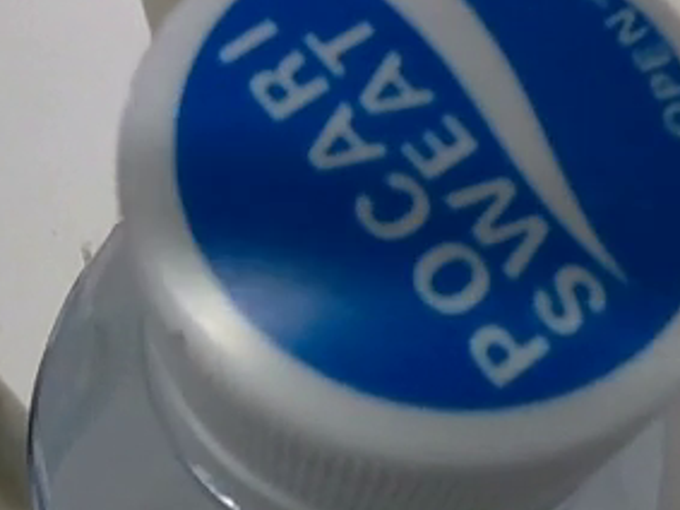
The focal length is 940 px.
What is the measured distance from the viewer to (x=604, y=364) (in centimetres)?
5.5

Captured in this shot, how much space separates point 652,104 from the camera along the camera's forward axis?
0.203 feet

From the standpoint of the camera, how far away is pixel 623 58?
63 mm

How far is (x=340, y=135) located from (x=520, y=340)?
17mm

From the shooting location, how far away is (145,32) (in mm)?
412

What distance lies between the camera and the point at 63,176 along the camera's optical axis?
37.6cm

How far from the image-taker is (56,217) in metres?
0.367

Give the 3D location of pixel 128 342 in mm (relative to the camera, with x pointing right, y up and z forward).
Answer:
(-21, -9, 94)

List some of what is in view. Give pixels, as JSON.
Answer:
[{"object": "water bottle", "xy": [421, 162]}]

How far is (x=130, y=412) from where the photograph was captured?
0.091m

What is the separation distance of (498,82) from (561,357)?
0.019m

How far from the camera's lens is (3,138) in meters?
0.387

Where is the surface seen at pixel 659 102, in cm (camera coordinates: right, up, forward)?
(2.1, 1.0, 6.2)
